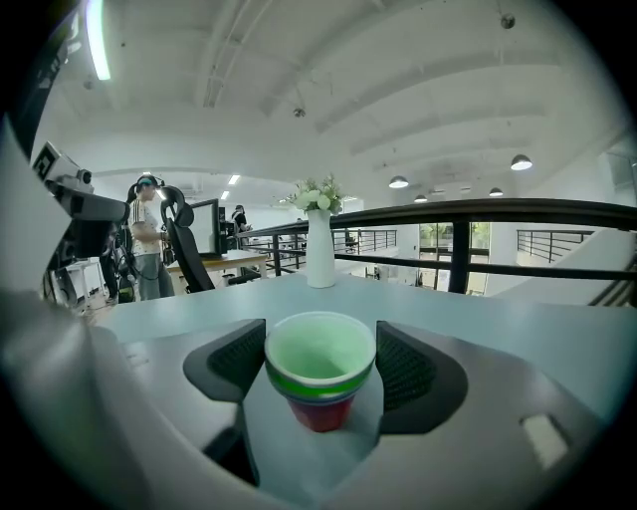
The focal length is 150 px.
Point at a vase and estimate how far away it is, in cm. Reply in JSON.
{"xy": [319, 250], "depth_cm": 46.2}
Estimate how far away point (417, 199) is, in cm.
534.2
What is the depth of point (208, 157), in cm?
223.2
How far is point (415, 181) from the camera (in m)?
4.990
